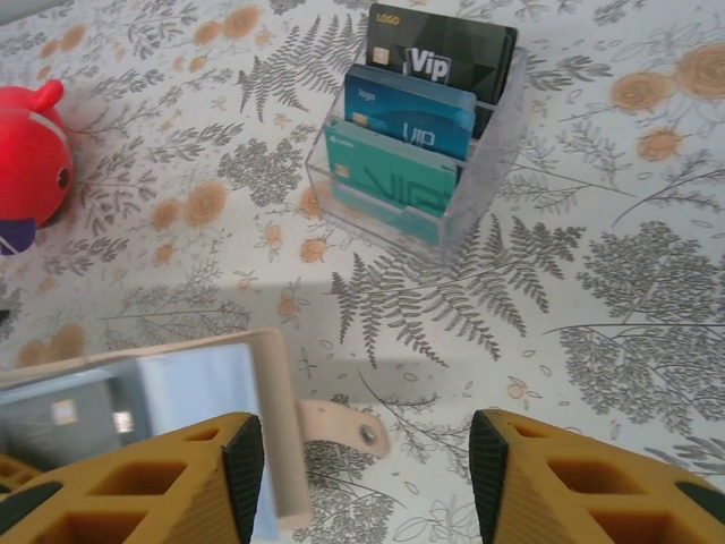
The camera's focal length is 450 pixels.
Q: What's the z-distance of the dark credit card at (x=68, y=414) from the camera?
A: Around 21.1 centimeters.
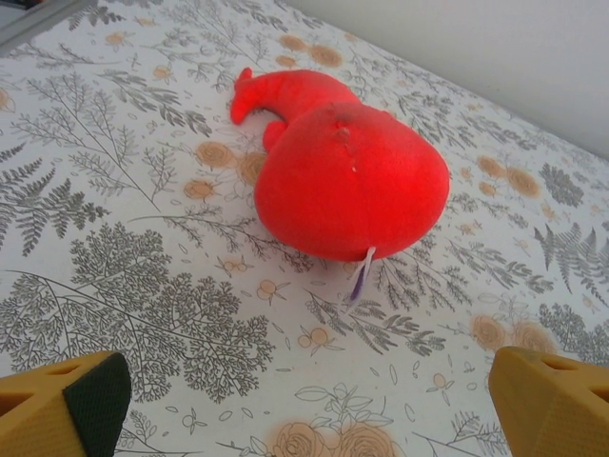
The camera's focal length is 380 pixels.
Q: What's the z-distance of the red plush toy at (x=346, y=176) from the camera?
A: Around 21.1 centimeters.
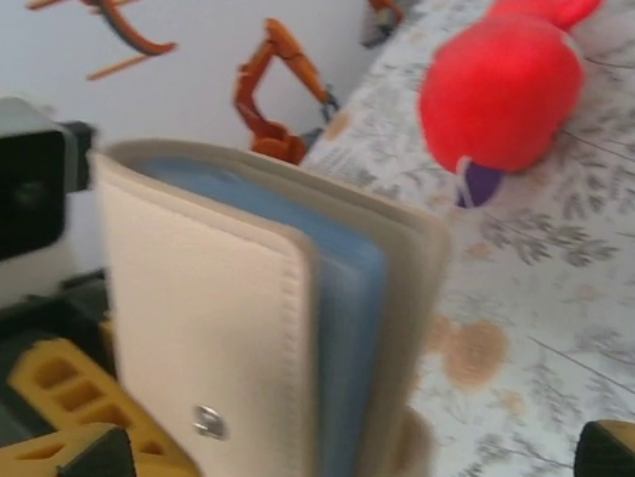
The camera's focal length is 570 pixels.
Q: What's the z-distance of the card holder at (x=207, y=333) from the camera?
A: Around 11.1 centimeters.
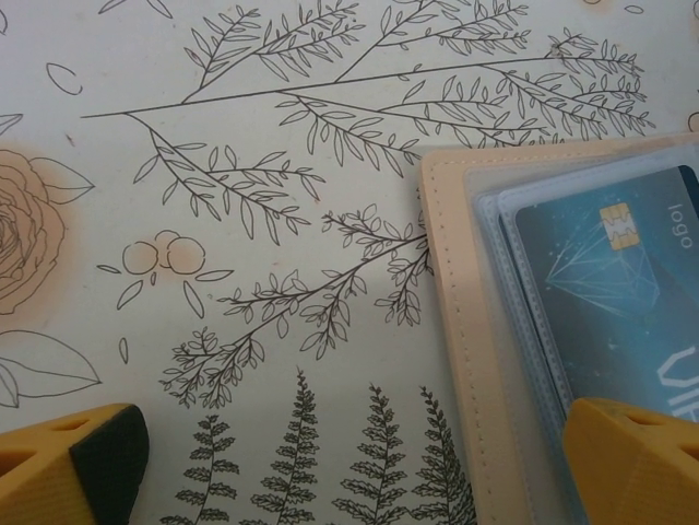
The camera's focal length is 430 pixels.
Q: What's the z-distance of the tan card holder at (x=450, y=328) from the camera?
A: Around 10.5 centimeters.
